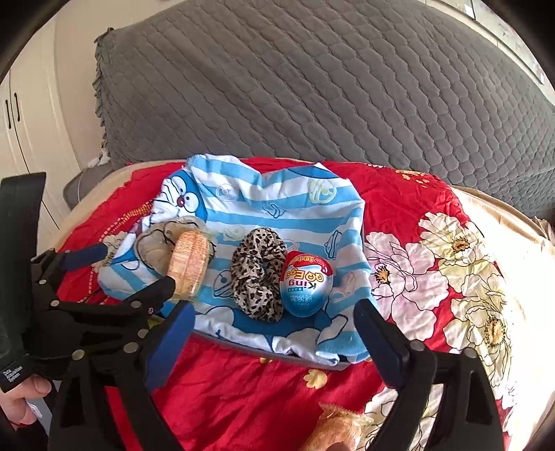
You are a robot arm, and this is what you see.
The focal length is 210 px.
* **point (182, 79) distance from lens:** 42.0 cm
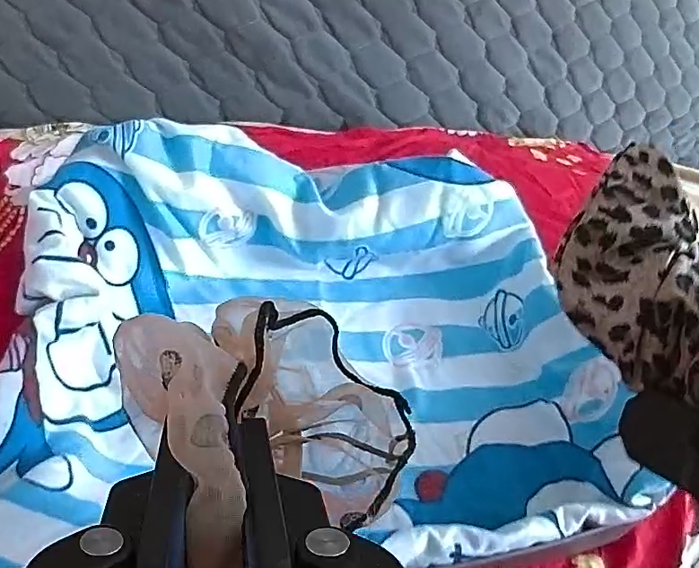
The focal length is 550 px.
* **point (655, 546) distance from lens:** 24.5 cm
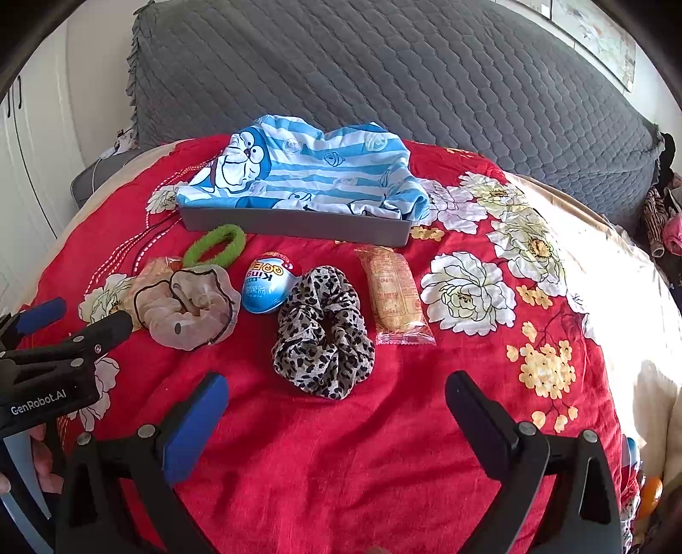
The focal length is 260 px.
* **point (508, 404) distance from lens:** 16.7 cm
